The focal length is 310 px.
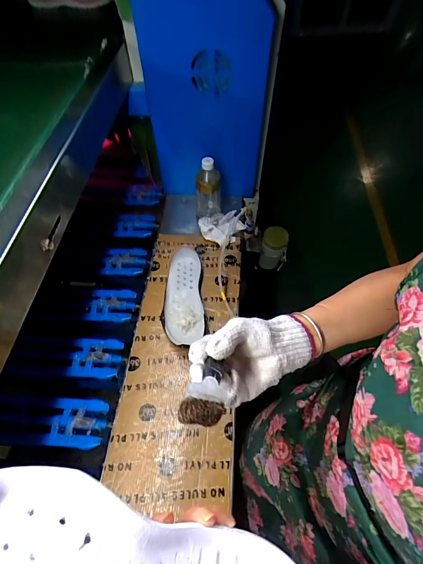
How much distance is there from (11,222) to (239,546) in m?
0.413

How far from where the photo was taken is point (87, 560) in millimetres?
189

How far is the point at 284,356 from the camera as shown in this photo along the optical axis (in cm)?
35.1

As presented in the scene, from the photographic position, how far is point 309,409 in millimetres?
509

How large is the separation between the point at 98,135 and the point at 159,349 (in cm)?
60.0

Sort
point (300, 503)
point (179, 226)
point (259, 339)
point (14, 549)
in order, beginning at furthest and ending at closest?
1. point (179, 226)
2. point (300, 503)
3. point (259, 339)
4. point (14, 549)

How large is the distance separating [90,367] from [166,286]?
0.249m

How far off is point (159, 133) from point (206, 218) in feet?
0.807

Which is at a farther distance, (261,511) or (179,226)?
(179,226)

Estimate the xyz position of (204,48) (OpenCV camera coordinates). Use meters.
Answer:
(-0.013, -0.403, 0.540)

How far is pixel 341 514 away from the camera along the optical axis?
0.357m

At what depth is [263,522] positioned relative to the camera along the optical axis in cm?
57.5

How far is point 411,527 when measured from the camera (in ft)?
0.729

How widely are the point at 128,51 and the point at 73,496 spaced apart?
2.610 ft

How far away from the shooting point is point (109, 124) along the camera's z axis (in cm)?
81.3

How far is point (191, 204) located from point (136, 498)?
2.277ft

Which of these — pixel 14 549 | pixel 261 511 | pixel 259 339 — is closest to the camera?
pixel 14 549

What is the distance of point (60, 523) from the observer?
0.640ft

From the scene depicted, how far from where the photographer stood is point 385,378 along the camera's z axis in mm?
249

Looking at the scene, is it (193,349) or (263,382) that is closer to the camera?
(193,349)

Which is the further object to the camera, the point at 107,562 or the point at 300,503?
the point at 300,503

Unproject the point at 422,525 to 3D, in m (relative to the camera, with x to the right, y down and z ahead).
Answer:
(0.142, 0.164, 0.211)

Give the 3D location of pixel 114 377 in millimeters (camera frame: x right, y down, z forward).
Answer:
(-214, 211, 694)
